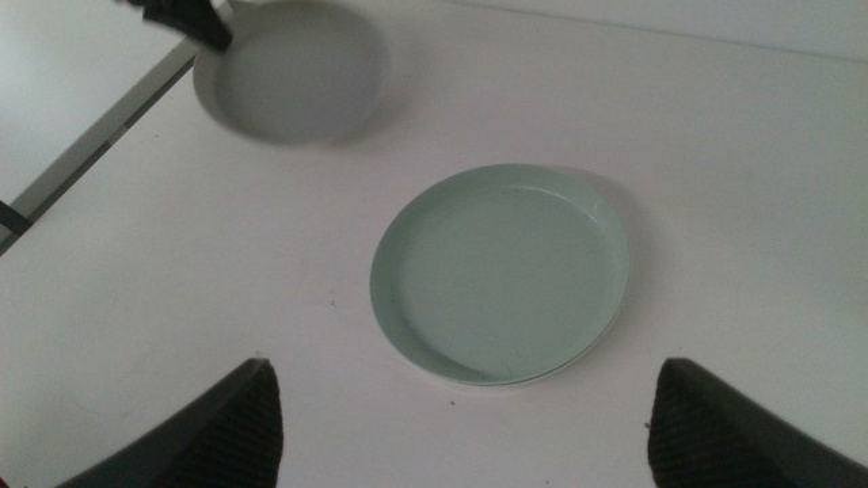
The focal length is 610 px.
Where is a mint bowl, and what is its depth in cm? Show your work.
Position in the image: (502, 271)
Edge pixels: (370, 275), (628, 275)
Size in the image = 628 - 370 = 258 px
Physical size ~ 18.3 cm
Depth = focal length * physical size / size in the image = 610 * 18.3 / 258 = 43.3 cm
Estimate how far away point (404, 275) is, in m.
0.468
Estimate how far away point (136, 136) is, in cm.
68.5
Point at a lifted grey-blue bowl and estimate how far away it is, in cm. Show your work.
Position in the image: (293, 68)
Edge pixels: (193, 73), (388, 73)
Size in the image = 388 - 193 = 195 px
Physical size ~ 18.3 cm
Depth = focal length * physical size / size in the image = 610 * 18.3 / 195 = 57.2 cm
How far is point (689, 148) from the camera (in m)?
0.478
